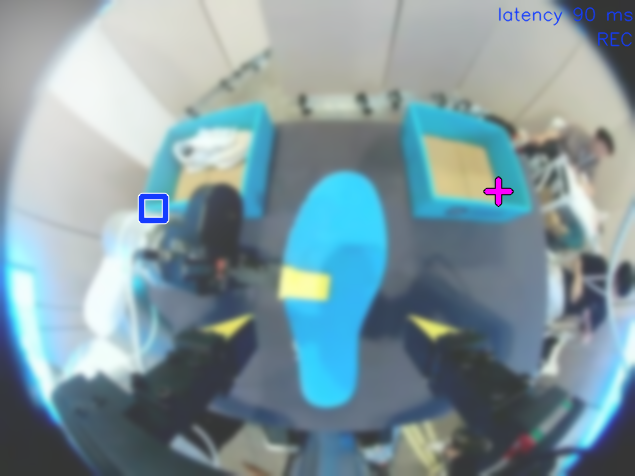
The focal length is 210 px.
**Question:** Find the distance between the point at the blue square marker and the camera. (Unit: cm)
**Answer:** Roughly 42.1 centimetres

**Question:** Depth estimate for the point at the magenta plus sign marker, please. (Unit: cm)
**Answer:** Roughly 53.9 centimetres

